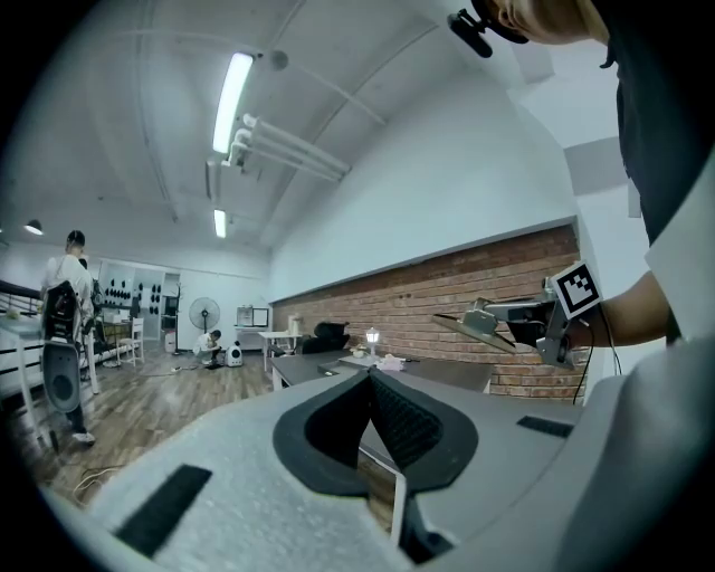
(1) What is the depth value of the surface at <373, 279>?
Solution: Approximately 5.0 ft
(2) What distance separates the surface at <260, 353> from the camera?
Solution: Approximately 13.0 ft
(3) how much deeper in the frame is the surface at <279, 299> than the surface at <240, 152>
Solution: Approximately 6.8 ft
(4) Of the surface at <497, 266> and the surface at <430, 326>, which is a longer way from the camera?
Solution: The surface at <430, 326>
(5) How long would a straight line from the surface at <373, 279> to the surface at <240, 152> be?
Solution: Approximately 7.0 ft
(6) Along the viewing direction, how far away is the surface at <259, 183>?
Solution: Approximately 7.8 ft
(7) Distance from the surface at <259, 183> to the surface at <279, 299>?
Solution: Approximately 7.7 ft
(8) From the surface at <260, 353>, how far is the surface at <430, 326>?
Solution: Approximately 15.0 ft
